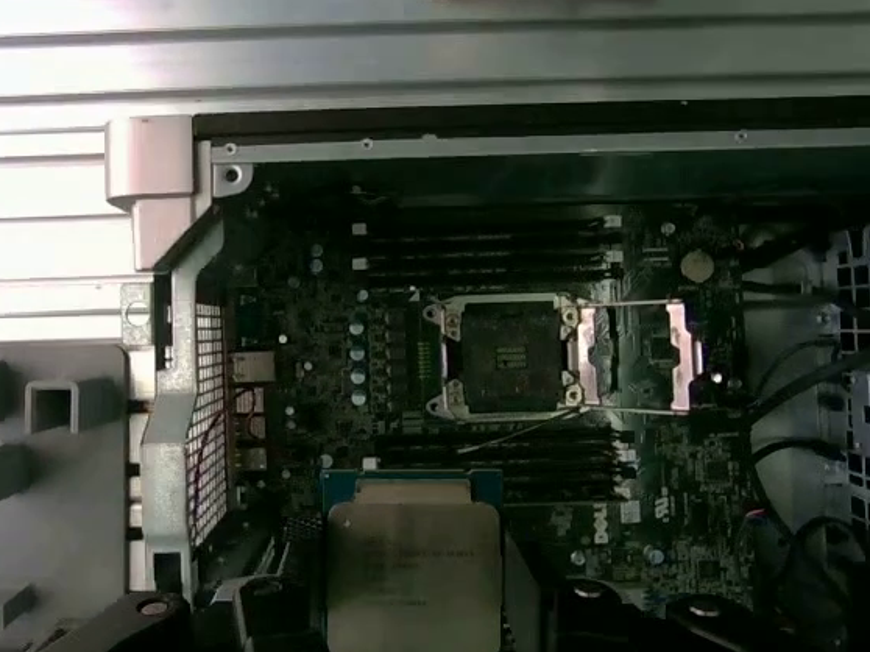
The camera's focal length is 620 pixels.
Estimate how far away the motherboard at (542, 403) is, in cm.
36.7
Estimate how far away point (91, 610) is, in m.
0.378
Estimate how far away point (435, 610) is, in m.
0.149
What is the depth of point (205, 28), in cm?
40.2
